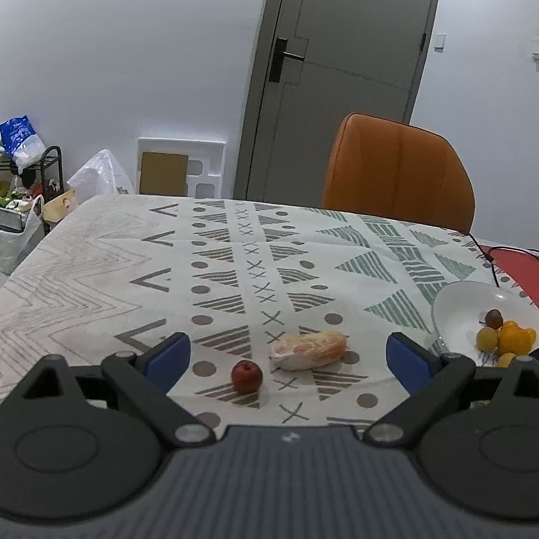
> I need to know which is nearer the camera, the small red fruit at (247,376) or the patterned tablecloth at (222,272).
the small red fruit
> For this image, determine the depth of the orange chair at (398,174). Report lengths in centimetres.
roughly 81.8 cm
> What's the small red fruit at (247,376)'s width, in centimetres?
roughly 2.4 cm
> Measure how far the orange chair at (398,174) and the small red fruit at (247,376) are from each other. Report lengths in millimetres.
roughly 736 mm
